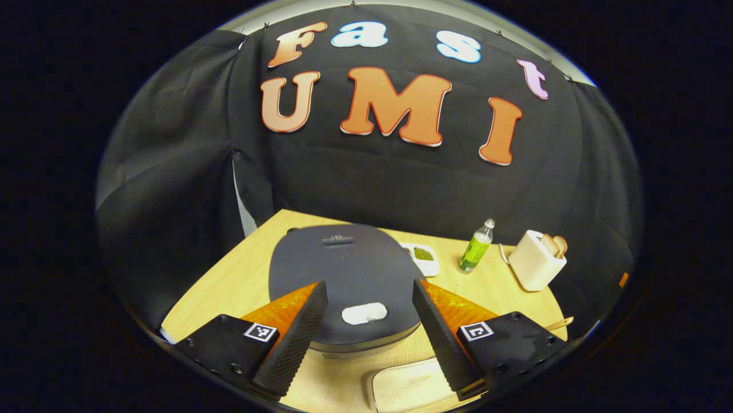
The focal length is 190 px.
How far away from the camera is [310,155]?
27.38 inches

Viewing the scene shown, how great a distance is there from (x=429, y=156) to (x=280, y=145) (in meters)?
0.623

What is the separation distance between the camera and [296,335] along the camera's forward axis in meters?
0.073

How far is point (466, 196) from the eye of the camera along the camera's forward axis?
2.114ft

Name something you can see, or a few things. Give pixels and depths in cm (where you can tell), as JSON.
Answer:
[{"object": "rice cooker", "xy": [349, 269], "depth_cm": 23.3}, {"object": "white button", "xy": [364, 314]}, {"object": "wooden handle", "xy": [559, 324]}]

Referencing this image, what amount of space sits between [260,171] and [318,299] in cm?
96.4

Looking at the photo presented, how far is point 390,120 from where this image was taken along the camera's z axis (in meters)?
0.562

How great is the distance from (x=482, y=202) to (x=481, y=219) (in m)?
0.092

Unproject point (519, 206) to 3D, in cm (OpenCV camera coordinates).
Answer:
(68.0, -1.3, 60.8)

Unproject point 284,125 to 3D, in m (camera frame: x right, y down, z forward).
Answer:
(-0.347, -0.397, 0.645)

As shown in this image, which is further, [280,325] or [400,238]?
[400,238]

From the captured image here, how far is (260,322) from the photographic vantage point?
73mm

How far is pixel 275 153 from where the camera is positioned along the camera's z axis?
2.417 feet

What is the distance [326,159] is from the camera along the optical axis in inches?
27.10

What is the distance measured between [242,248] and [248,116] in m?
0.714

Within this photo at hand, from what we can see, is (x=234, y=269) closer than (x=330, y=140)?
Yes

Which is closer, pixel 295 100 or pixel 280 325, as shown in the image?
pixel 280 325

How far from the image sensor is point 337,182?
722 millimetres
